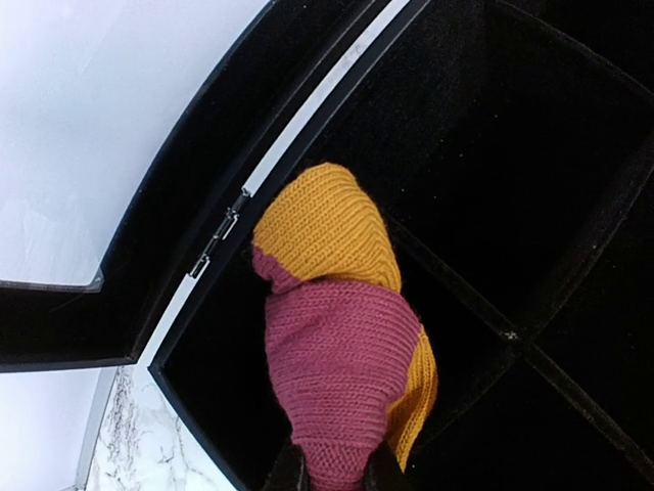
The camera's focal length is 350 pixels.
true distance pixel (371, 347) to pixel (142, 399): 224 mm.
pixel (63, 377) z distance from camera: 236 mm.
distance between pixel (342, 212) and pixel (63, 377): 318 mm.
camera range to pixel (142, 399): 215 mm.
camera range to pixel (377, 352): 75 mm.
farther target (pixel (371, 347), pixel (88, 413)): Pixel (88, 413).
